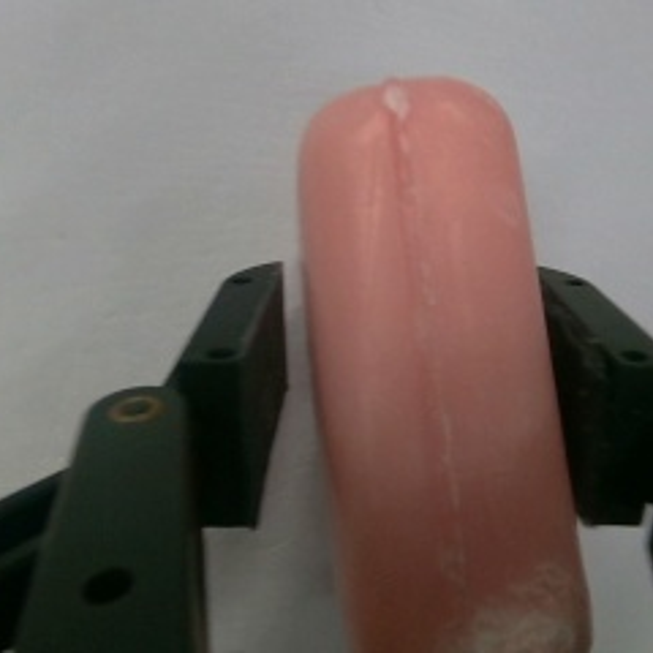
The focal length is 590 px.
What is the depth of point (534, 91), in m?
0.135
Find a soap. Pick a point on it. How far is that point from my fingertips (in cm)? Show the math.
Where the fingertips would meet: at (390, 301), depth ≈ 10.8 cm
Soap: at (439, 417), depth ≈ 6.4 cm
Forward = object depth - fingertip depth = 6.4 - 10.8 = -4.4 cm
Right of the fingertips ≈ 0.3 cm
Down from the fingertips ≈ 1.4 cm
Distance = sqrt(forward^2 + right^2 + down^2) = sqrt((-4.4)^2 + 0.3^2 + 1.4^2) = 4.6 cm
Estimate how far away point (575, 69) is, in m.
0.137
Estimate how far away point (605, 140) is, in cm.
13.5
